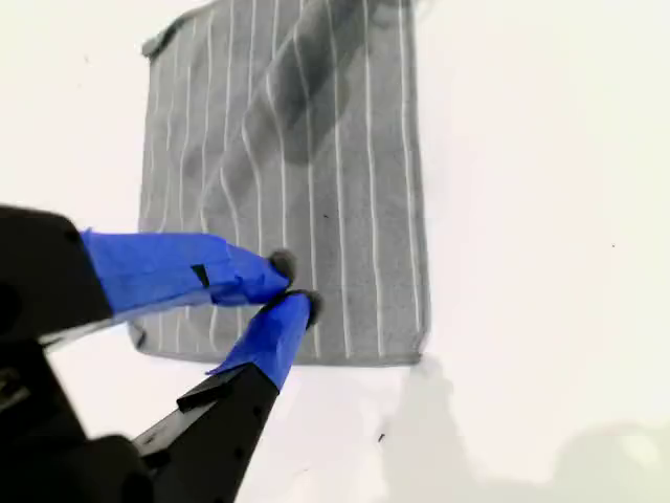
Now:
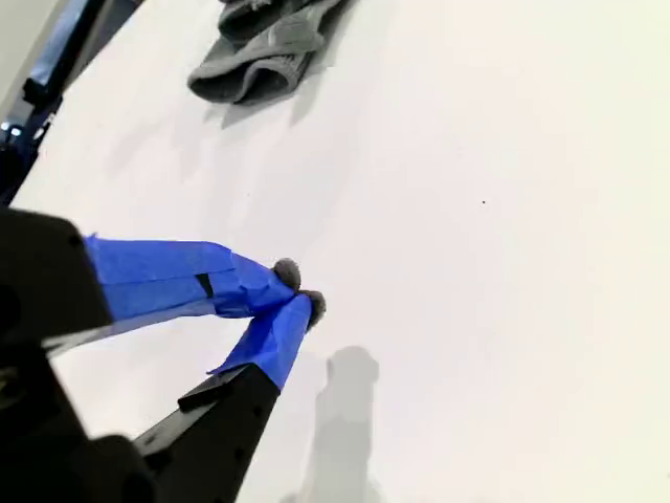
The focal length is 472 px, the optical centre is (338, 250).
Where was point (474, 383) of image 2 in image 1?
[619, 386]
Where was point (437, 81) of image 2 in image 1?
[557, 125]
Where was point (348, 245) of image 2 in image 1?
[488, 267]
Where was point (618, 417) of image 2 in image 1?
out of view
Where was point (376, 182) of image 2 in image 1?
[507, 214]
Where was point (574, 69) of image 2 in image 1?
out of view
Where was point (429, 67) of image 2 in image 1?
[547, 108]
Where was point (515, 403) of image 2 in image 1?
[652, 401]
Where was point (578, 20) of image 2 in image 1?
out of view
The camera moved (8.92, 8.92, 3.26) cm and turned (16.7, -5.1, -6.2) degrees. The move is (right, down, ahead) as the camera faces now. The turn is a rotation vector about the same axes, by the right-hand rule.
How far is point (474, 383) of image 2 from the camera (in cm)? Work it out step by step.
In image 1: (619, 386)
Lens distortion: small
Corrected for the turn = (619, 386) rotated by (-16.7, 5.1, 6.2) degrees = (703, 611)
Shift in x = 703 - 474 = 229 px
Pixels from centre = 703 - 338 = 365 px
Depth = (focal length * move right - pixels from centre * move ahead) / shift = (472 * 8.92 - 365 * 3.26) / 229 = (4210.24 - 1189.9) / 229 = 3020.34 / 229 = 13.2 cm
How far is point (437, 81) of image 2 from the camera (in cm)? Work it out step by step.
In image 1: (557, 125)
Lens distortion: small
Corrected for the turn = (557, 125) rotated by (-16.7, 5.1, 6.2) degrees = (609, 290)
Shift in y = 290 - 81 = 209 px
Pixels from centre = 290 - 250 = 40 px
Depth = (focal length * move down - pixels from centre * move ahead) / shift = (472 * 8.92 - 40 * 3.26) / 209 = (4210.24 - 130.4) / 209 = 4079.84 / 209 = 19.5 cm
